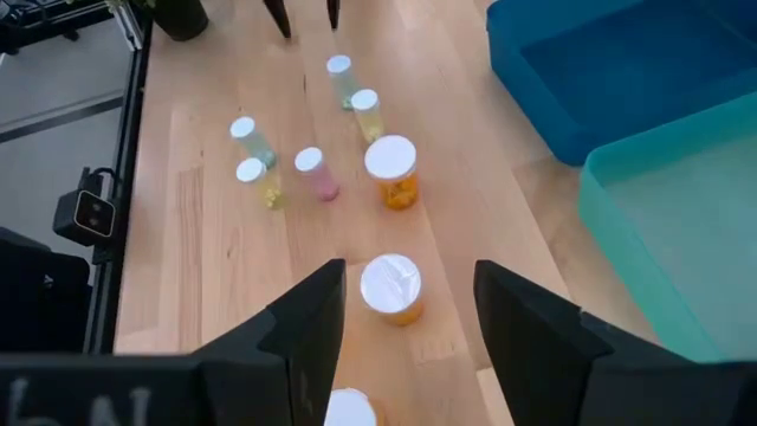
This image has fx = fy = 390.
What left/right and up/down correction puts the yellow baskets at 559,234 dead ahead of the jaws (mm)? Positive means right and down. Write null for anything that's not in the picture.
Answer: null
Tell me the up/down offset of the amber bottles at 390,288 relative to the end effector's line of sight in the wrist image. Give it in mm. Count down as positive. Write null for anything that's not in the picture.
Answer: +95
